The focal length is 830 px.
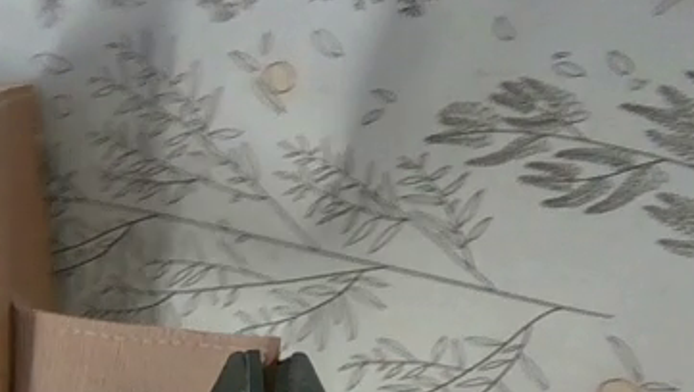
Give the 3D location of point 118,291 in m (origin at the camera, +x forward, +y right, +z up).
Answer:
(0.223, -0.063, -0.026)

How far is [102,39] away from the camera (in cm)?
21.3

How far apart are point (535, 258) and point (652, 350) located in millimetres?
32

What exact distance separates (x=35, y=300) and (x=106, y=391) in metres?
0.053

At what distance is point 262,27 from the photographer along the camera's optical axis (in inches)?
7.91

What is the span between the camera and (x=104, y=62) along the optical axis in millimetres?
214

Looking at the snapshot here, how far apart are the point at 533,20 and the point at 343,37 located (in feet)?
0.138

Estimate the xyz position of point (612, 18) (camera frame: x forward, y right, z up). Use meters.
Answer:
(0.181, 0.054, 0.036)

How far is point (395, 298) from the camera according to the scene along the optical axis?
0.202m

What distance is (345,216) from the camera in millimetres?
202

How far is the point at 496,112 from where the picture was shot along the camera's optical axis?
0.621 ft

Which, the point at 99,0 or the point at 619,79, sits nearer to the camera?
the point at 619,79

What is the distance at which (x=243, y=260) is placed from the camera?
0.211m

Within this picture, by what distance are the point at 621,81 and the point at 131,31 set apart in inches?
4.60

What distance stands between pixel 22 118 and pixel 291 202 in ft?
0.240

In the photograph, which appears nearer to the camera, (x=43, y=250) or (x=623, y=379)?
(x=623, y=379)

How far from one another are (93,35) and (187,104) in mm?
32

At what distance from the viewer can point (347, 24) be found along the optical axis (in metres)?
0.196

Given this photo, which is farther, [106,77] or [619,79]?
[106,77]

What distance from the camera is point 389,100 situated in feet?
0.642

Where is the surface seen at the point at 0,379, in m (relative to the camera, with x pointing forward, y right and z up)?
(0.190, -0.083, -0.044)
